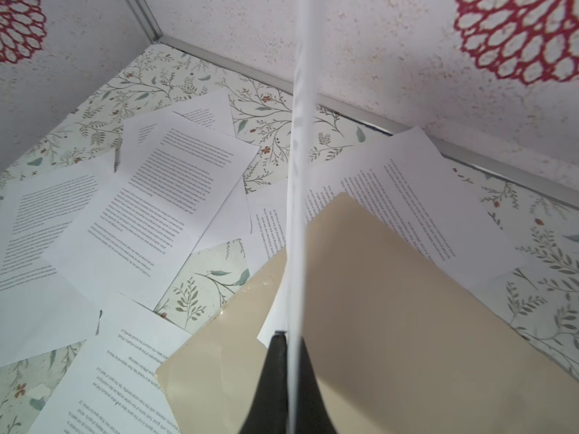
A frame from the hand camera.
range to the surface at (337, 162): 36 centimeters
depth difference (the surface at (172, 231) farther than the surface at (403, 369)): 11 centimeters
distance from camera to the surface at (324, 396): 25 centimeters
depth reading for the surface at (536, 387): 22 centimeters
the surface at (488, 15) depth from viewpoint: 24 centimeters
